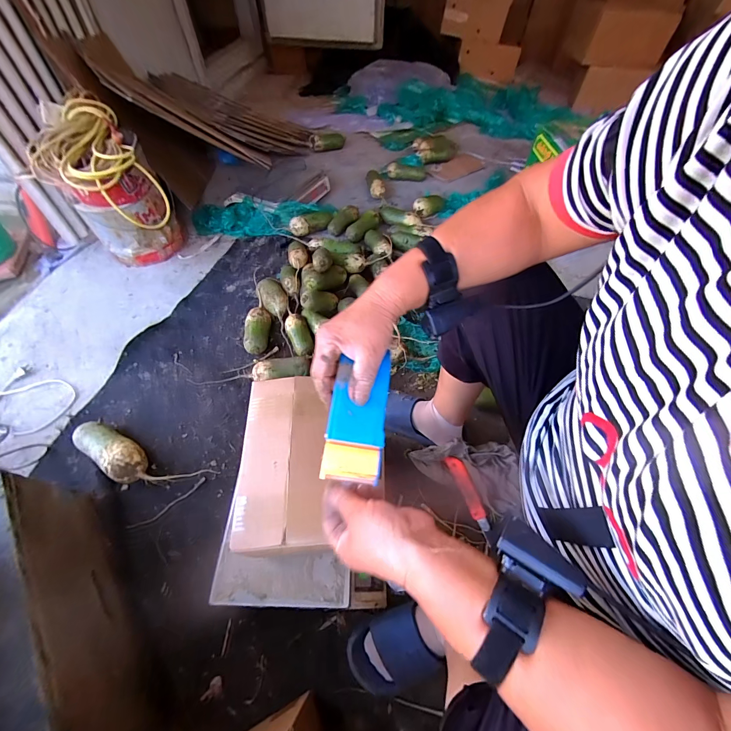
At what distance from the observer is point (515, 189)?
328mm

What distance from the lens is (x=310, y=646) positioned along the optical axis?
0.562 meters

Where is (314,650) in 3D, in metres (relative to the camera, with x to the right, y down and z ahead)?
(-0.091, 0.503, 0.561)

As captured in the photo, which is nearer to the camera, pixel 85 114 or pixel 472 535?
pixel 472 535

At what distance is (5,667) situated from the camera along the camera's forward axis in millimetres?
402

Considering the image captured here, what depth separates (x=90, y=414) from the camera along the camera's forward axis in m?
0.794

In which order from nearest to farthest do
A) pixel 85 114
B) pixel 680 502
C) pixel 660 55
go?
pixel 680 502
pixel 85 114
pixel 660 55

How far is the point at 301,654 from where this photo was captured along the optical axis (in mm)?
556

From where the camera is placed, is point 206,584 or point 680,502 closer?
point 680,502

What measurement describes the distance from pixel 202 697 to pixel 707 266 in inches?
33.51

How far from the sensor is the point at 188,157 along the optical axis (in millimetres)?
1189

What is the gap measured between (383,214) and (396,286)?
3.200 feet

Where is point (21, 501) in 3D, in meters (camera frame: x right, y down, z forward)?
(-0.562, 0.222, 0.519)

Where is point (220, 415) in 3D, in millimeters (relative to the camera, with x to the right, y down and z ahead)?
(-374, 128, 817)

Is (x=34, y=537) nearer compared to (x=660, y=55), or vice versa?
(x=34, y=537)

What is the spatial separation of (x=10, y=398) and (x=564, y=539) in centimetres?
123.2

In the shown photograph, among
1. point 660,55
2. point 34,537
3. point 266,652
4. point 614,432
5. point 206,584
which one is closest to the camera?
point 614,432

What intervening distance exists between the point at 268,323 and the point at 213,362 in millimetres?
187

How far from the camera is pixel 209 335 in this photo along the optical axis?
3.127ft

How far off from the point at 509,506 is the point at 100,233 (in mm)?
1356

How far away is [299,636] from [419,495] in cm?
33.7

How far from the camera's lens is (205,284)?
1077 mm

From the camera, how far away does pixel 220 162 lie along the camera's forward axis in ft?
4.294
